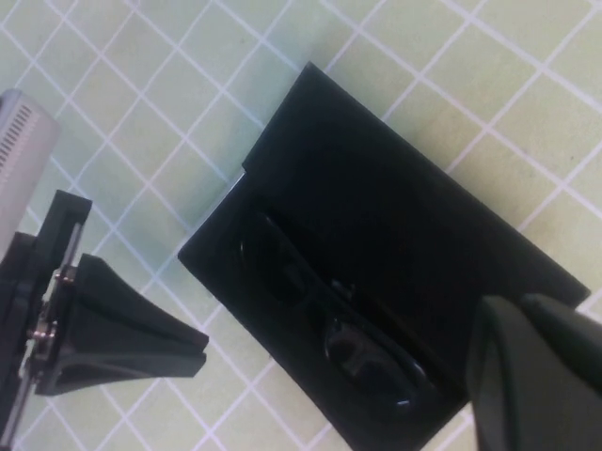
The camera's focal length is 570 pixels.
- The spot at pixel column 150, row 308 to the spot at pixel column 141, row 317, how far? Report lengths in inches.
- 0.3 inches.
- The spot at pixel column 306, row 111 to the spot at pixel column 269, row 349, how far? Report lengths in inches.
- 5.0 inches.
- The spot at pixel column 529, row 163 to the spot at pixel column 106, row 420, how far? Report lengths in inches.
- 11.7 inches.
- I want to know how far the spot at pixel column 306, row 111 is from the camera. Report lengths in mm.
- 300 millimetres.
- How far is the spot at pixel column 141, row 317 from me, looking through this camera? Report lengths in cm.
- 26.9 centimetres.
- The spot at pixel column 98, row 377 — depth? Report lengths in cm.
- 27.7 centimetres.
